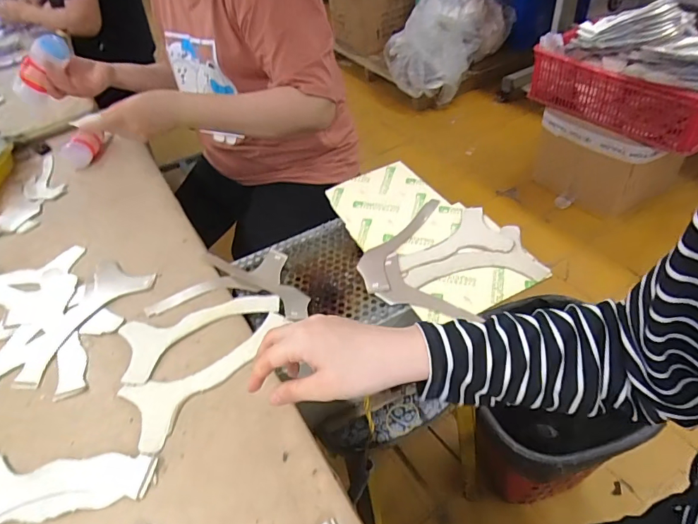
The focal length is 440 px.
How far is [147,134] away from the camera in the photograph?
0.68 metres

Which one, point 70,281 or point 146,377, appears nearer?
point 146,377

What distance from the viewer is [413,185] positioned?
26.79 inches

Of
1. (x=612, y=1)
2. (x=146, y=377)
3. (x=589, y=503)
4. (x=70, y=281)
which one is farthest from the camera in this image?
(x=612, y=1)

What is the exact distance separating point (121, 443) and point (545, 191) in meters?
1.69

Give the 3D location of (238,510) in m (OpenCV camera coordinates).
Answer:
(-0.093, 0.210, 0.374)

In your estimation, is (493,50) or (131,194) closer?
(131,194)

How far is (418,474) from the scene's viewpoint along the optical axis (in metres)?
0.98

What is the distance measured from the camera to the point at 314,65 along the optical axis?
722 mm

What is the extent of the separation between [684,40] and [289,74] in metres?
1.16

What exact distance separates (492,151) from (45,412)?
5.696ft

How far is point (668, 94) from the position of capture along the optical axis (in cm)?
121.5

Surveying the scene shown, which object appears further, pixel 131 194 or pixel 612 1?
pixel 612 1

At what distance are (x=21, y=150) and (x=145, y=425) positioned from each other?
29.65 inches

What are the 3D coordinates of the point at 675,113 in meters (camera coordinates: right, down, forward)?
(0.906, -0.412, 1.223)

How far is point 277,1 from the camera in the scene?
2.231ft

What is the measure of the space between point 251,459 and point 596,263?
150.5 centimetres

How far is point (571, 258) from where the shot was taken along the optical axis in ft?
5.14

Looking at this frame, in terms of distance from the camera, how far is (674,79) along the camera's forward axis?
119.1cm

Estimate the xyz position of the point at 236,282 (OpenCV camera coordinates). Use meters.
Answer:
(-0.145, 0.027, 0.570)

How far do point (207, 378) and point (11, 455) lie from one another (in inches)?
7.65

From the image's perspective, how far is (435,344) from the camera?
1.119 ft

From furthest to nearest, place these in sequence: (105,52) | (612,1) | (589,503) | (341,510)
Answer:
(612,1) → (105,52) → (589,503) → (341,510)
